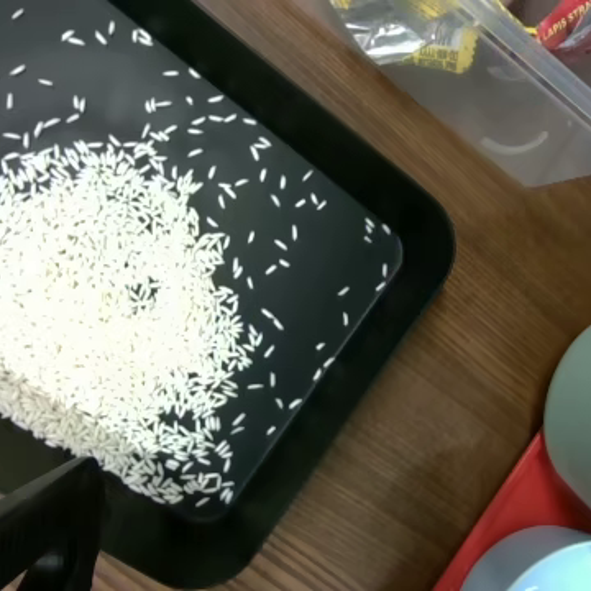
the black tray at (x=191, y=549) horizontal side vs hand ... left
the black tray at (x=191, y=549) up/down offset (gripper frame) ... down 12 centimetres
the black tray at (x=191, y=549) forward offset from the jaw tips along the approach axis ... 8 centimetres
